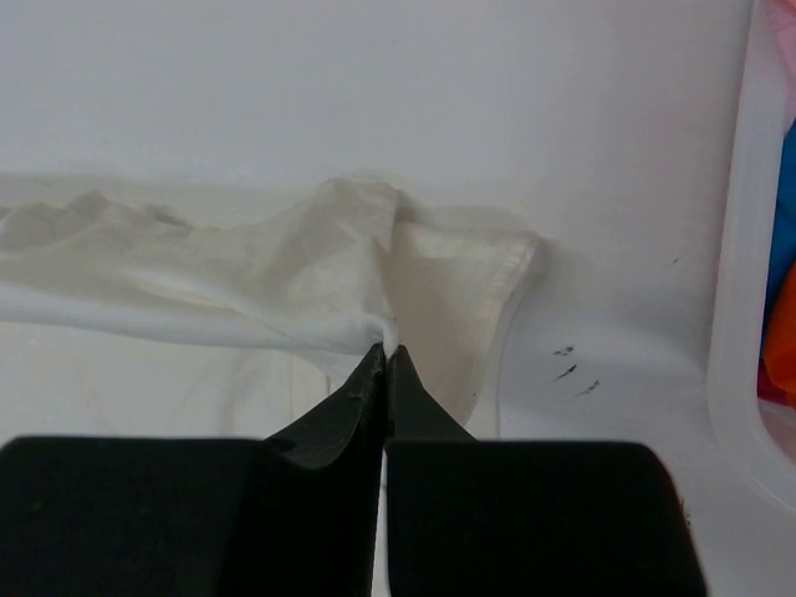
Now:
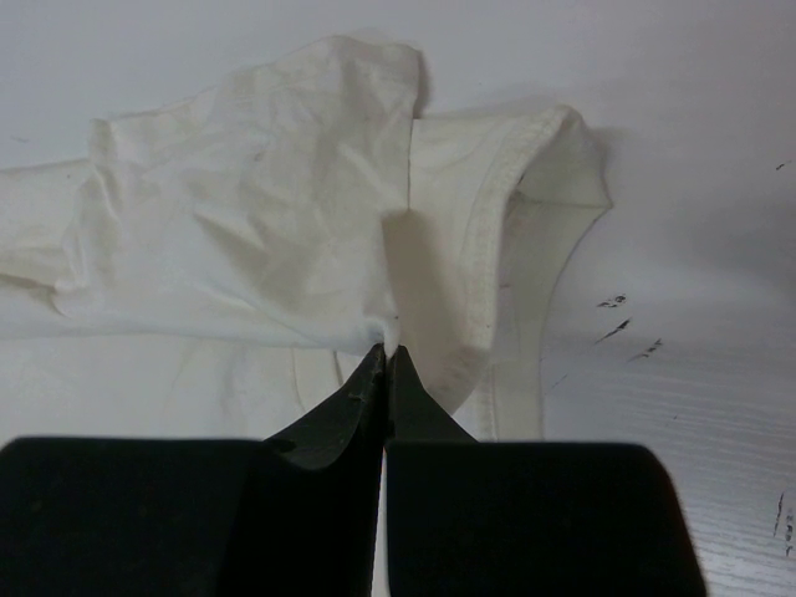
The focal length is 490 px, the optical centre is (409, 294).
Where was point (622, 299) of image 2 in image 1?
[571, 349]
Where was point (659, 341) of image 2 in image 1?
[597, 381]
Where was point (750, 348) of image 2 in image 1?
[659, 388]
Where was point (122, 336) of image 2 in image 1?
[133, 364]
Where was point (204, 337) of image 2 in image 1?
[218, 368]
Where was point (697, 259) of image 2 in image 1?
[623, 322]
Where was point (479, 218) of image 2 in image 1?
[470, 282]
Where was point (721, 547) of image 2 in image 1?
hidden
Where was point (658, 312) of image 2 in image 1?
[597, 360]
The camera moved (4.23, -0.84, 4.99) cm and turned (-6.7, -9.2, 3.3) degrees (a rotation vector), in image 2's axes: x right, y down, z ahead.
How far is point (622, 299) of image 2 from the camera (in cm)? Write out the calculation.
In image 1: (571, 349)
Lens distortion: small
With the camera's turn undone = (571, 349) rotated by (6.7, 9.2, -3.3) degrees = (664, 281)
Parallax in x = 664 - 622 = 42 px
Pixels from centre = 664 - 409 = 255 px
Depth = (focal length * move right - pixels from centre * move ahead) / parallax = (490 * 4.23 - 255 * 4.99) / 42 = (2072.7 - 1272.45) / 42 = 800.25 / 42 = 19.1 cm
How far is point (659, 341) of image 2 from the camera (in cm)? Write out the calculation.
In image 1: (597, 381)
Lens distortion: small
With the camera's turn undone = (597, 381) rotated by (6.7, 9.2, -3.3) degrees = (694, 313)
Parallax in x = 694 - 659 = 35 px
Pixels from centre = 694 - 409 = 285 px
Depth = (focal length * move right - pixels from centre * move ahead) / parallax = (490 * 4.23 - 285 * 4.99) / 35 = (2072.7 - 1422.15) / 35 = 650.55 / 35 = 18.6 cm
